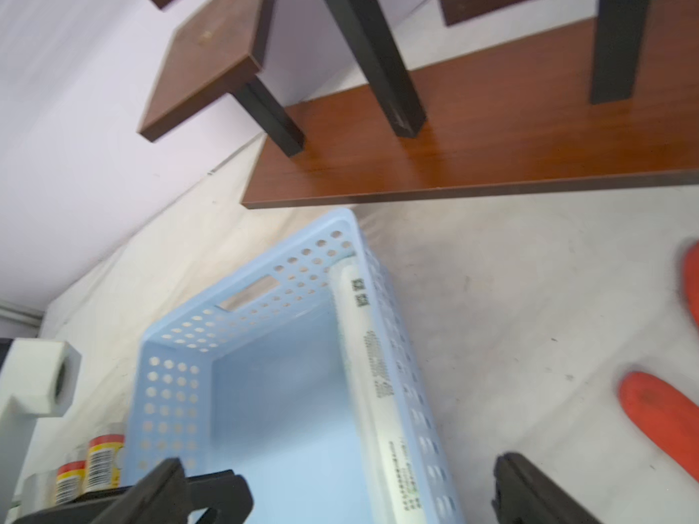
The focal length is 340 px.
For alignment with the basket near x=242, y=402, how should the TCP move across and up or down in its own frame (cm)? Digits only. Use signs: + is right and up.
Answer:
(-10.2, -17.4)
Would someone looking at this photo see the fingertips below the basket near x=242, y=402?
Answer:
yes
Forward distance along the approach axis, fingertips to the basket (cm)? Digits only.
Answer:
19.9
